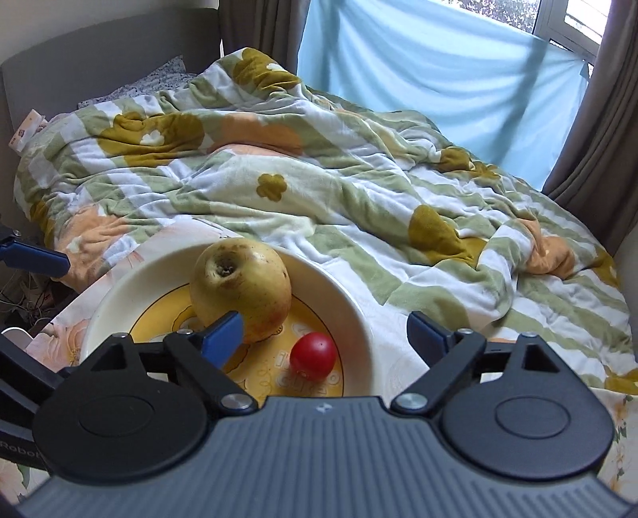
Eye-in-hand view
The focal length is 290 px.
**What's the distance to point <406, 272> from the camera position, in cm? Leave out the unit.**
53.1

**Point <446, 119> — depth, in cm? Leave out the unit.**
116.7

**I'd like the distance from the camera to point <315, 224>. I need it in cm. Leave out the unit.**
59.5

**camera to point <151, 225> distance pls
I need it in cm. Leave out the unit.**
52.7

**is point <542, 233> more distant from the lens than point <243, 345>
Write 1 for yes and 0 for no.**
1

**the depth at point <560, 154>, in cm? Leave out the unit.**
90.3

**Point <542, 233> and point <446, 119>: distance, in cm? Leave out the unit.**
71.7

